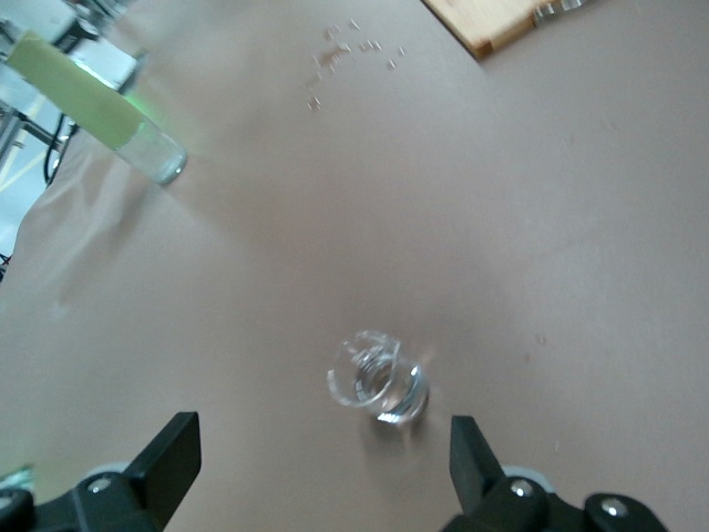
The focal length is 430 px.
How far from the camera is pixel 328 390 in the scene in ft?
1.099

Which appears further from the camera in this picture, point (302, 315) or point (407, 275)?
point (302, 315)

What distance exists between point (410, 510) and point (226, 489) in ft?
0.515

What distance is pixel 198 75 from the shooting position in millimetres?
824

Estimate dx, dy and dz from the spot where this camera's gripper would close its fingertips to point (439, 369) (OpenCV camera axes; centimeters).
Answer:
(6.8, 1.1, 13.4)

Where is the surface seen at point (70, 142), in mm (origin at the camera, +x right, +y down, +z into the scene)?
(-696, -304, 1029)

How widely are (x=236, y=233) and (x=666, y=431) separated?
432 millimetres

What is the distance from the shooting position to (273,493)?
31.4 centimetres

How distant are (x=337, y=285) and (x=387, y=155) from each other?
5.83 inches

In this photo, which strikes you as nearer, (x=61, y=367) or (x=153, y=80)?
(x=61, y=367)

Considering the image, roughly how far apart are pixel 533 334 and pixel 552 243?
0.069m

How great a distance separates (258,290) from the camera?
1.424 feet

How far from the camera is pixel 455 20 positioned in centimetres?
46.2

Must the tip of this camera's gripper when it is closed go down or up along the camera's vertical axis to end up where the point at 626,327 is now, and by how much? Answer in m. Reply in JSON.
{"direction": "up", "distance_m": 0.024}

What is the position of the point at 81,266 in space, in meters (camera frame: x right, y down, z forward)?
(-0.436, -0.002, 0.672)

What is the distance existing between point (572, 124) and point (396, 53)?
0.856 feet

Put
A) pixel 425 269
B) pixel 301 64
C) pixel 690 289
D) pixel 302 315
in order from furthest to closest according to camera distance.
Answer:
1. pixel 301 64
2. pixel 302 315
3. pixel 425 269
4. pixel 690 289

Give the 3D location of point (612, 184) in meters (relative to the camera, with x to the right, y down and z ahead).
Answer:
(0.180, -0.059, 0.301)

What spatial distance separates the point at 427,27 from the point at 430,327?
1.276 ft

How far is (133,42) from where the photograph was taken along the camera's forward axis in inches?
48.10

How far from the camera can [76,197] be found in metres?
0.825

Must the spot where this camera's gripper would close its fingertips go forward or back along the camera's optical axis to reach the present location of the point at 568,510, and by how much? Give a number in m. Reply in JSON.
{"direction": "back", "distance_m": 0.061}

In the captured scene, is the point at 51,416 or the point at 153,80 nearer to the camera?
the point at 51,416

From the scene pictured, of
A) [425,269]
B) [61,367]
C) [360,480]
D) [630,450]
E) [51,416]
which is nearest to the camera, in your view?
[630,450]

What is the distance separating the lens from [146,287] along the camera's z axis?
544mm

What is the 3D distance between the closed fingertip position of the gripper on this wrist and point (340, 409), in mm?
164

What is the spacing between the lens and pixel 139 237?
62.1 centimetres
